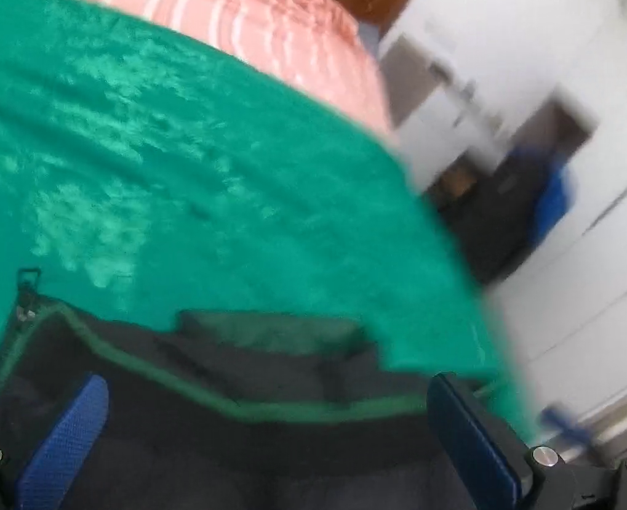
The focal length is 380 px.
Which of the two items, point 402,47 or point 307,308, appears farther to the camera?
point 402,47

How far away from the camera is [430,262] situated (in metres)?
0.706

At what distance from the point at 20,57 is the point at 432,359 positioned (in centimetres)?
69.5

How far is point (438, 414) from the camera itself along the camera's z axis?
0.335 ft

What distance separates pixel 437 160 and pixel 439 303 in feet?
4.702

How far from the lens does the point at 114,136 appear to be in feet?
1.231

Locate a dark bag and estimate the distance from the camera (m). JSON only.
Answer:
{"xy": [517, 209], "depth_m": 1.634}

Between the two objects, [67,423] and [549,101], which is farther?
[549,101]

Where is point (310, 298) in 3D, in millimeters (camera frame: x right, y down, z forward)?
(-3, 48, 419)

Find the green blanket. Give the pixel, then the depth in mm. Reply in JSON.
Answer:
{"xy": [24, 154], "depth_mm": 280}

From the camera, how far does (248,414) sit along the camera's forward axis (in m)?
0.237

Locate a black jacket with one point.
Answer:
[246, 474]

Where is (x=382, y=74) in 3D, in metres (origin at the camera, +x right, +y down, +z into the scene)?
(0.377, -0.927, 1.805)

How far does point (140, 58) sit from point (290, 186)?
342 millimetres

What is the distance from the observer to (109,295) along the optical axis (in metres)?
0.267

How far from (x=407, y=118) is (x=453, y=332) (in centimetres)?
128.8

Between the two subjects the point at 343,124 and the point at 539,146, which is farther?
the point at 539,146

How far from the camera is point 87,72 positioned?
41.3 centimetres

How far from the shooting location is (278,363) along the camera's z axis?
0.953ft

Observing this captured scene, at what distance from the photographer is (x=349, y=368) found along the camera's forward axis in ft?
1.079
